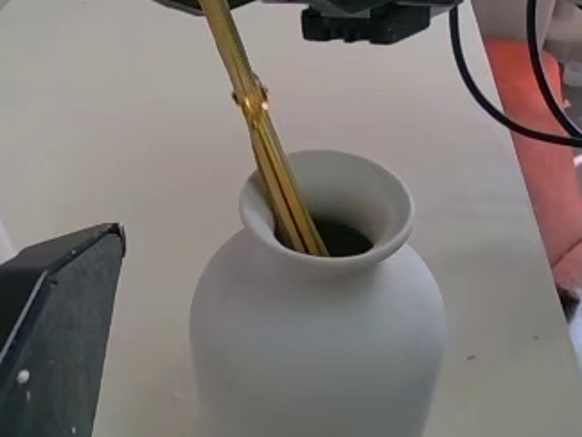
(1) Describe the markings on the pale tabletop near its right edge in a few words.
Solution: small dark specks
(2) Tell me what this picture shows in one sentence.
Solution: A slender gold-coloured object angles down into the mouth of a white vase on a pale table, with black equipment and cables around the edges.
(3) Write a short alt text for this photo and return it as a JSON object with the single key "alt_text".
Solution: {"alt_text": "A white vase on a pale table with a slender gold object leaning in its opening"}
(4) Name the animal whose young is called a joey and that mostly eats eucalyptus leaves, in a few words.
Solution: the koala
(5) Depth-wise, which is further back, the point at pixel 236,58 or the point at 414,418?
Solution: the point at 414,418
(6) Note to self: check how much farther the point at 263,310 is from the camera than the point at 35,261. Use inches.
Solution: about 4.2 inches
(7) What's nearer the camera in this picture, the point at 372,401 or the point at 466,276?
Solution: the point at 372,401
